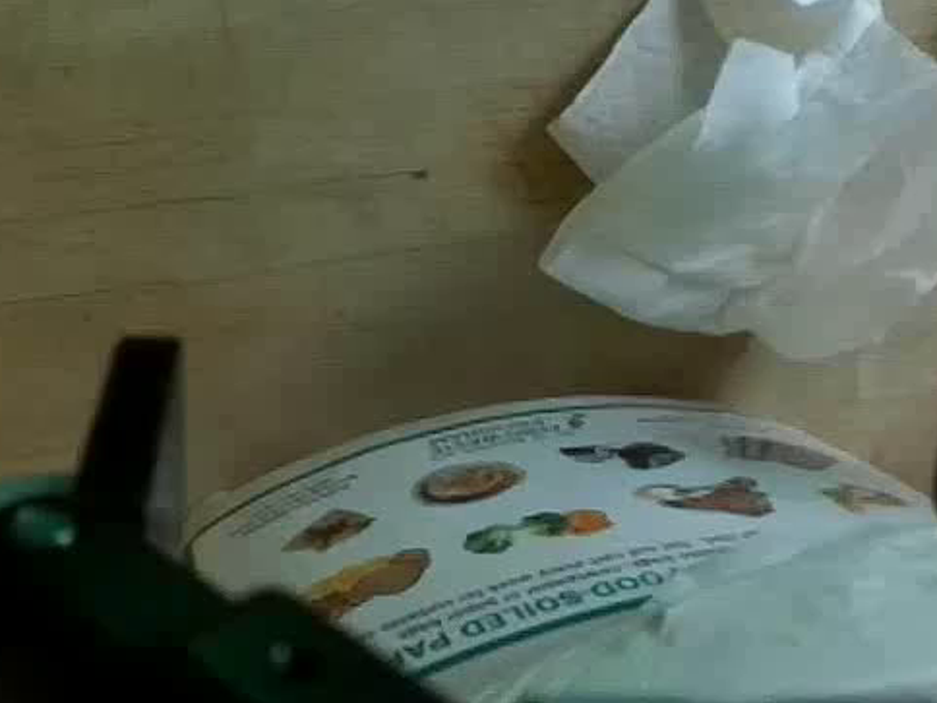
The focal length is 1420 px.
**Could you tell me the width of the tissue at (775, 138)? (in centimetres) Number only.**
11.2

**Camera distance of the tissue at (775, 138)? (in centimetres) Number only.**
38.6

